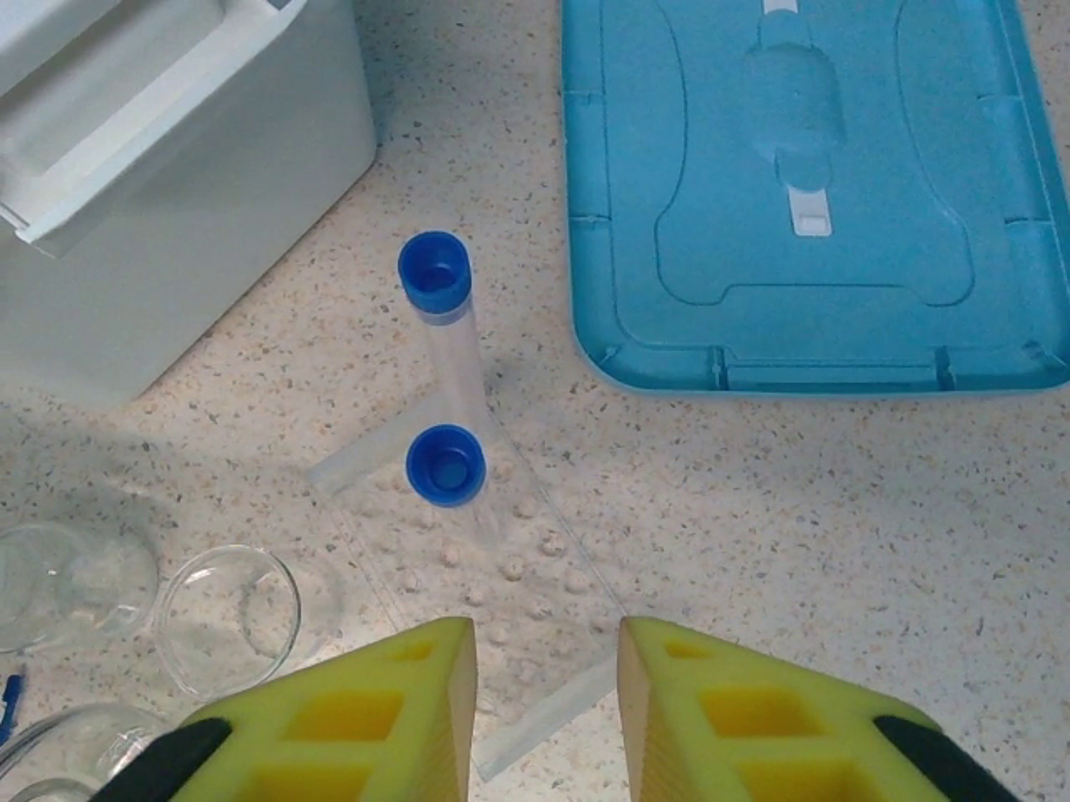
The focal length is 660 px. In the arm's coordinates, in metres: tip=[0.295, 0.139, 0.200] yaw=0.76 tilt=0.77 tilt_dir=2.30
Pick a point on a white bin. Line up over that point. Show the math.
White bin: at (179, 134)
Going straight down, the gripper lands at: (531, 630)
Error right in the picture ≈ -0.092 m
Error up in the picture ≈ 0.124 m
Picture right, in the arm's axes = (cos(yaw), sin(yaw)) = (cos(0.76), sin(0.76)) = (0.725, 0.689)
Picture up, in the arm's axes = (-sin(yaw), cos(yaw)) = (-0.689, 0.725)
Move = error right * picture right + error up * picture up = -0.092 * (0.725, 0.689) + 0.124 * (-0.689, 0.725) = (-0.152, 0.027) m
Target = tip + move = (0.295, 0.139) + (-0.152, 0.027) = (0.143, 0.166) m
Distance to move = sqrt((-0.152)^2 + 0.027^2) = 0.154 m
Lined up to begin with (within 0.02 m)? 0.154 >= 0.02, so no
